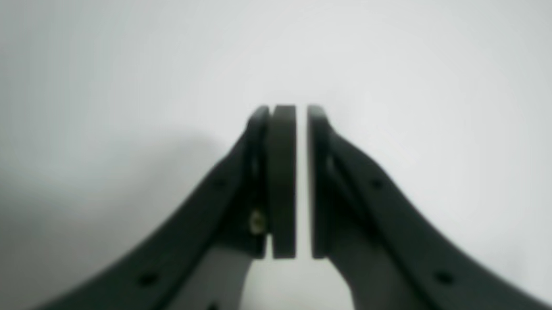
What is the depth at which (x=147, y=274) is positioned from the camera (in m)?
0.060

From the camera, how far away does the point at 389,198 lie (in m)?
0.076

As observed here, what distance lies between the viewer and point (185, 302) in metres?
0.060

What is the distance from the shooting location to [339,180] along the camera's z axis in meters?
0.087

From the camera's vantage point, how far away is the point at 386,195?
0.077m

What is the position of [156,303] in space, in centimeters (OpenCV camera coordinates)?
(-1.7, 2.2, 5.4)

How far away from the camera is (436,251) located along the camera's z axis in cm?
6.2

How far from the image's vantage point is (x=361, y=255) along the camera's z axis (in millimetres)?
77

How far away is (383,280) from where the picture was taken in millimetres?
66

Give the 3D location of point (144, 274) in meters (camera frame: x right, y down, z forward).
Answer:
(-0.021, 0.019, 0.060)

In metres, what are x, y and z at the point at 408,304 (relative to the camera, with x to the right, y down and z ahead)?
(0.021, 0.024, 0.057)

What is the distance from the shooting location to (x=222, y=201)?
0.258ft
